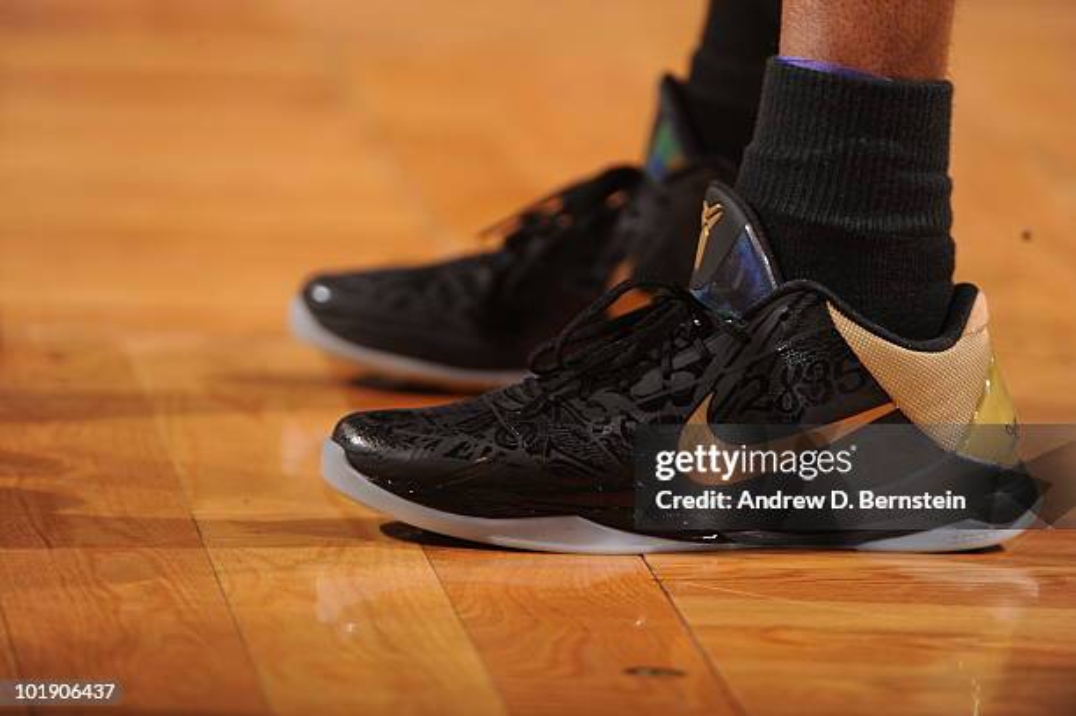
**Question:** Give me a length estimate for the left black sneaker at (709, 386).
**Answer:** 0.31 metres

**Question:** Give me a length estimate for the shoe outsole at (612, 540).
**Answer:** 0.32 metres

**Question:** Give me a length estimate for the nike swoosh logo at (774, 445).
**Answer:** 0.10 metres

**Question:** Could you estimate how far the shoe outsole at (612, 540) is from the camera?
**Answer:** 1.37 metres

**Question:** Across, is the nike swoosh logo at (774, 445) bigger than 0.054 metres?
**Answer:** No

